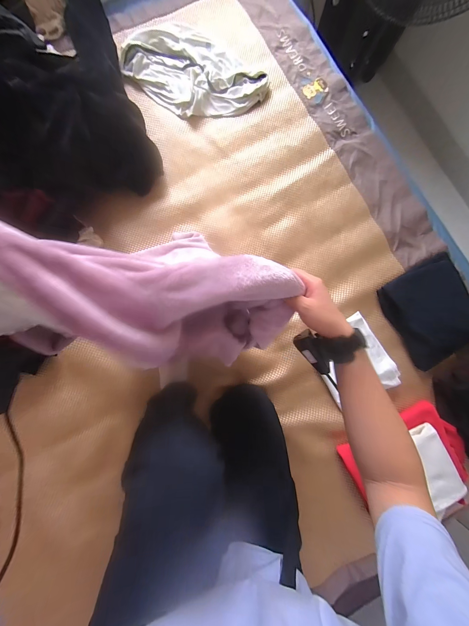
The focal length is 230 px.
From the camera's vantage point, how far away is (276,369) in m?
0.61

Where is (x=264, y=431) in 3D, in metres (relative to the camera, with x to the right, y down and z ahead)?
(0.066, 0.259, 0.507)

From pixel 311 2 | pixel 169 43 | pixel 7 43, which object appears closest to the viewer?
pixel 7 43

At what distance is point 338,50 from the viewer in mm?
961

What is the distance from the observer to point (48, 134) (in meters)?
0.48

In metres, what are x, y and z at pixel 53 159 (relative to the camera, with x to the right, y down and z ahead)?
(-0.392, -0.334, 0.502)

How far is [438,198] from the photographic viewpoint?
136.4 centimetres

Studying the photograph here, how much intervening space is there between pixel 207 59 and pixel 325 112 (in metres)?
0.37

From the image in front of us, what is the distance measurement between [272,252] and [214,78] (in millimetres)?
511

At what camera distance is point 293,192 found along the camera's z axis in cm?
65.8

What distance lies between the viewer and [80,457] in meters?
0.59

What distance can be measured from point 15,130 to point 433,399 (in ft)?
3.68

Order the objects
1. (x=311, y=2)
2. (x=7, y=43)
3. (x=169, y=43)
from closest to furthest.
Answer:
(x=7, y=43) → (x=169, y=43) → (x=311, y=2)

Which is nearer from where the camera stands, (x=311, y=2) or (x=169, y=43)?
(x=169, y=43)

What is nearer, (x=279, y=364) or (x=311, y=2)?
(x=279, y=364)

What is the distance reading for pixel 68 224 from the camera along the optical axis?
599mm

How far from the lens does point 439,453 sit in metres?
0.53

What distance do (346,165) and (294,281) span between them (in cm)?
58.3

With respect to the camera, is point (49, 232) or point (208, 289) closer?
point (208, 289)

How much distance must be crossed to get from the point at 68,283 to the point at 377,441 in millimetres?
392

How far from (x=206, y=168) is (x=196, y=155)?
0.04 meters

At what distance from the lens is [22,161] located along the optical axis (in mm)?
473

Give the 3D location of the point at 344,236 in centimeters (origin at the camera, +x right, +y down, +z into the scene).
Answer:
(30.6, -21.4, 64.5)
